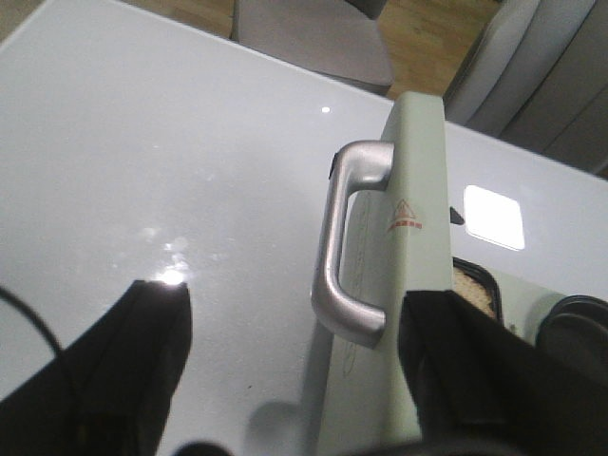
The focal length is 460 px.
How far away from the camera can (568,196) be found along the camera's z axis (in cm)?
75.6

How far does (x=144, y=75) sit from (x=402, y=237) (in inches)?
18.38

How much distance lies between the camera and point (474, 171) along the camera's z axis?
27.97 inches

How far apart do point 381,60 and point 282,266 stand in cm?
103.2

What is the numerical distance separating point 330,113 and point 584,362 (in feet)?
1.430

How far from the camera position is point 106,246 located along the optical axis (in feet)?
1.490

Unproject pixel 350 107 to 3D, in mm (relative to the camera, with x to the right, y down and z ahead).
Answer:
(68, -149, 702)

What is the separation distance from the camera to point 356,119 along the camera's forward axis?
2.272 feet

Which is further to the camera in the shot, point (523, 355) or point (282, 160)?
point (282, 160)

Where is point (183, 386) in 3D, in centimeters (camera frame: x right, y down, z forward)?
(-10.4, 15.4, 40.3)

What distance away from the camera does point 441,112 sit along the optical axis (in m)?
0.338

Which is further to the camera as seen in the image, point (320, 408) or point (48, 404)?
point (320, 408)

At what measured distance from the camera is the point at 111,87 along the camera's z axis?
22.51 inches

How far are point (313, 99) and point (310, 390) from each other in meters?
0.413

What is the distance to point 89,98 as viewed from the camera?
551mm

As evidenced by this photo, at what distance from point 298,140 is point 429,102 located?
299 millimetres

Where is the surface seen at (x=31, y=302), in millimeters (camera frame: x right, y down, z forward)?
(-234, 82, 403)

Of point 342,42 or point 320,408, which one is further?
point 342,42

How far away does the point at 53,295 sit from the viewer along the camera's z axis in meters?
0.413

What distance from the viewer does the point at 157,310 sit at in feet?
0.317

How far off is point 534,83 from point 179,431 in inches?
45.58

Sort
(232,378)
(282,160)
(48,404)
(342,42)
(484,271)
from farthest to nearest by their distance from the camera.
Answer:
(342,42) > (282,160) > (484,271) > (232,378) > (48,404)

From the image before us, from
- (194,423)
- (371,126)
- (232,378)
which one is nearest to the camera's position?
(194,423)
